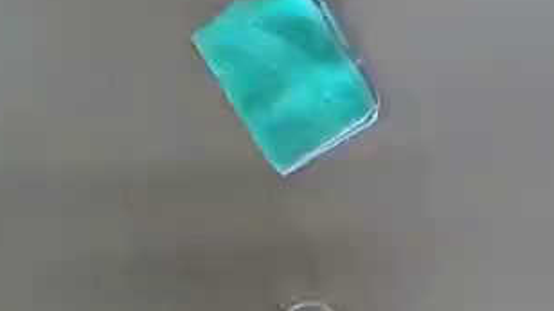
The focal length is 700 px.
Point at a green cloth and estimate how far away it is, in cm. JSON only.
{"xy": [283, 74], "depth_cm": 60.5}
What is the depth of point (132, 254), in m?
0.63
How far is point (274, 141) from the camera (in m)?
0.61
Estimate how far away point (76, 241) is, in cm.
63.5
